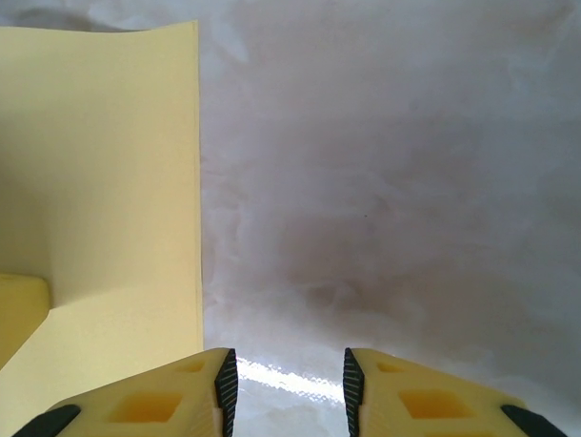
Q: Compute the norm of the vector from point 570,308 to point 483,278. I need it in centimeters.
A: around 2.1cm
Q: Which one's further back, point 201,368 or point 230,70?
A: point 230,70
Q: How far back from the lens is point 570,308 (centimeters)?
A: around 9.2cm
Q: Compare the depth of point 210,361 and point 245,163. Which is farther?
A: point 245,163
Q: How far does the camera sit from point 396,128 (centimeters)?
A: around 10.5cm
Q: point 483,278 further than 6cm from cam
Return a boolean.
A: true
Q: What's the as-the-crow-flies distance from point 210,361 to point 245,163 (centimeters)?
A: around 6.4cm
